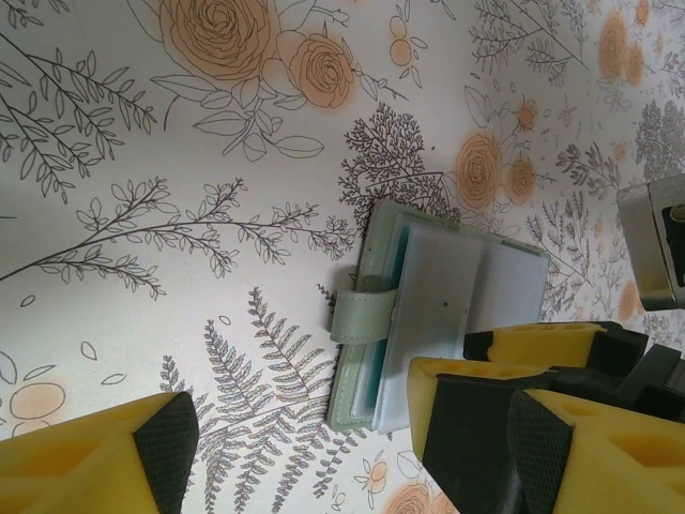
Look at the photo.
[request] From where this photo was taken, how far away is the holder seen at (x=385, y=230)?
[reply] The depth is 18.3 cm.
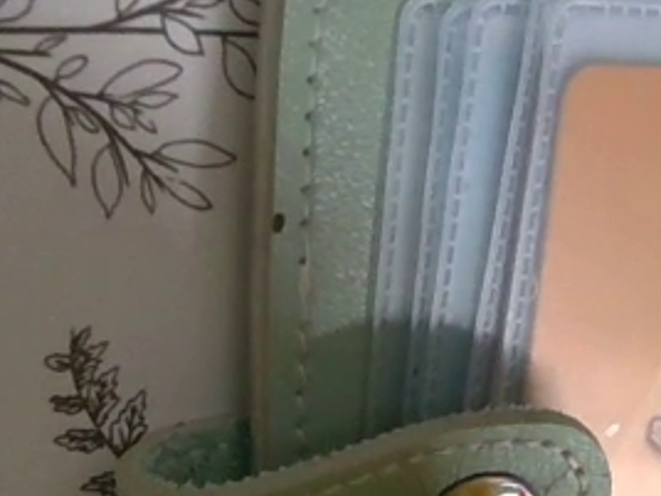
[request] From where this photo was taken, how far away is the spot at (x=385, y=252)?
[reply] The depth is 8.2 cm.
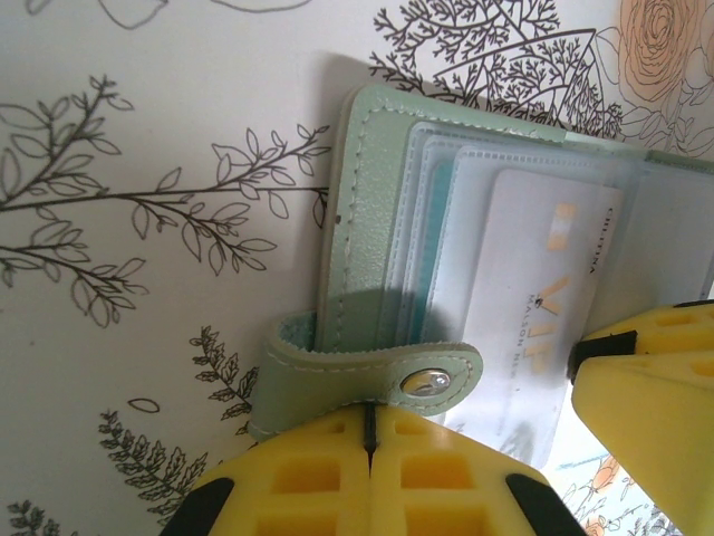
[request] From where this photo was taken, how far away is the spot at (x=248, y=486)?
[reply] The depth is 6.2 cm.
